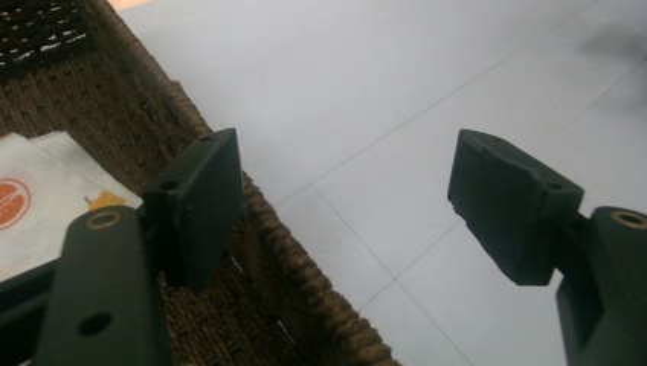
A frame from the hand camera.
- dist the basket @ (305, 281) to point (508, 263): 5 cm
- sensor-to-basket @ (305, 281) distance: 10 cm
- camera-to-point (350, 218) distance: 23 cm
- foreground pick, point (284, 339) vs point (508, 263): point (508, 263)
- 3D distance between point (38, 273) and point (284, 339): 15 cm
- sensor-to-point (38, 273) distance: 7 cm
